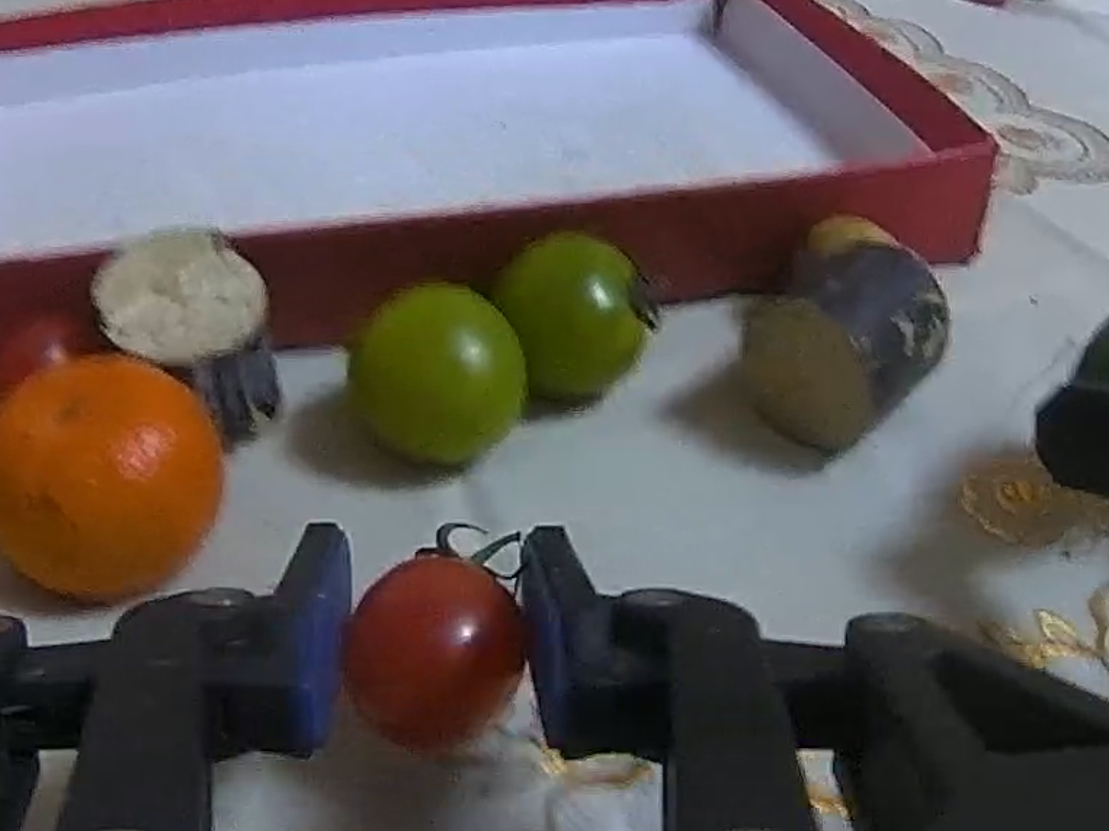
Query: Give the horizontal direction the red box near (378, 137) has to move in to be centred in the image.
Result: right
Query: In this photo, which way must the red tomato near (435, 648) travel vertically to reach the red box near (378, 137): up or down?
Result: up
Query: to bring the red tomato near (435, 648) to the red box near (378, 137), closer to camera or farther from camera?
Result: farther
